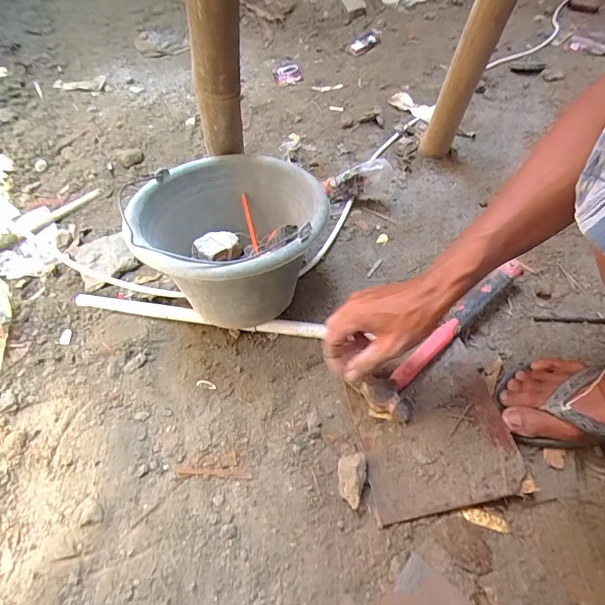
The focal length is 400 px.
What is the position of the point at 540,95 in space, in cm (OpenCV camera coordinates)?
(55.3, -48.1, 94.2)

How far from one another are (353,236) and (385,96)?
1.556 ft

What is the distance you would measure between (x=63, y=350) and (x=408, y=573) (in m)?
0.539

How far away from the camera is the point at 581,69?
3.246ft

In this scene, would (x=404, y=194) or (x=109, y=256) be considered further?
(x=404, y=194)

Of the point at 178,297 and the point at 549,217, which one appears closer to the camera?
the point at 549,217

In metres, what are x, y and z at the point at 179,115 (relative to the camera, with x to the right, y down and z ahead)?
(-0.288, -0.438, 0.948)

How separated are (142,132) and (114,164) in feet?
0.379

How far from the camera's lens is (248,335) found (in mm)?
609

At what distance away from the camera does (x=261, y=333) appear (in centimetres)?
60.8

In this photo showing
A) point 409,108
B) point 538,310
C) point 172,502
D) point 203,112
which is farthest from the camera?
point 409,108

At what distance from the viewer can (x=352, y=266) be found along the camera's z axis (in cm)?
67.5

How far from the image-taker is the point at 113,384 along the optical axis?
565mm

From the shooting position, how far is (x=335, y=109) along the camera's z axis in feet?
3.192

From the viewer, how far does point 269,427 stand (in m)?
0.519

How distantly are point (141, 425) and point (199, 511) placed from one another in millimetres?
138

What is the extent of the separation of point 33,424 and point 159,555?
10.08 inches

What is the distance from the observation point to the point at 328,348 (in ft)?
1.476

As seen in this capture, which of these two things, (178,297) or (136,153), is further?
(136,153)

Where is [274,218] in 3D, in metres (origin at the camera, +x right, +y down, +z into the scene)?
(-0.045, -0.134, 0.646)

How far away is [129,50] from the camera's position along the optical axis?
3.744ft

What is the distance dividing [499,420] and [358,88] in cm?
86.6

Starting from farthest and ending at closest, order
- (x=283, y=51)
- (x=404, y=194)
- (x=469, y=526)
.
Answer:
(x=283, y=51), (x=404, y=194), (x=469, y=526)
